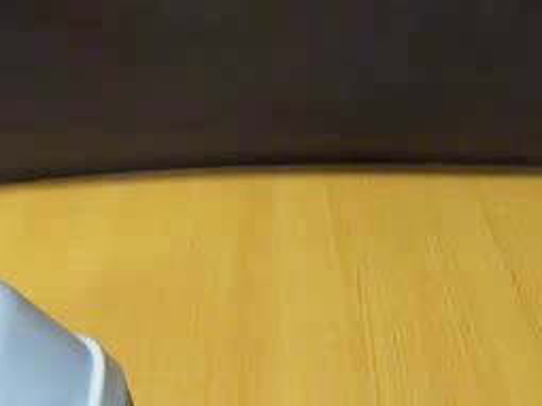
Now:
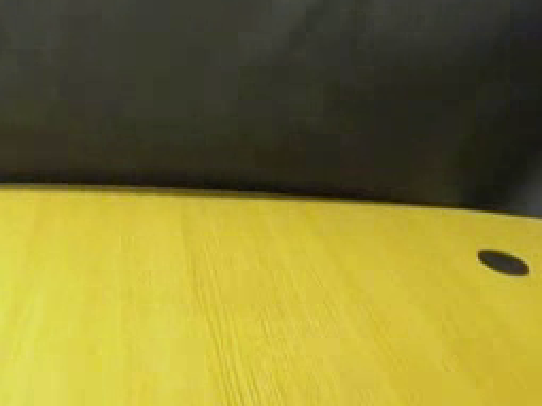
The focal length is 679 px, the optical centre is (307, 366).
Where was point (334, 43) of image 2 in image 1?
out of view
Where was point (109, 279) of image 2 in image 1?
[450, 296]
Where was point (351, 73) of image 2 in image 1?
out of view
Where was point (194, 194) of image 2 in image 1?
[487, 170]
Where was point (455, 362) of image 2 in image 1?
out of view
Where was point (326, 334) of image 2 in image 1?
out of view
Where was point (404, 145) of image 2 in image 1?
out of view
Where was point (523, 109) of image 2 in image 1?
out of view
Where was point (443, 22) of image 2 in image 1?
out of view
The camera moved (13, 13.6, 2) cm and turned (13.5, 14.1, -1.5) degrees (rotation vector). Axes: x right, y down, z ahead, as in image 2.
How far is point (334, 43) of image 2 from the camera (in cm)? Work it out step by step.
Same point in image 1: out of view, so can't triangulate
Depth ≈ 56.9 cm
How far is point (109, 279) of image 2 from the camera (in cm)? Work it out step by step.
Same point in image 1: (450, 296)
Lens distortion: too large to triangulate
Depth ≈ 49.1 cm
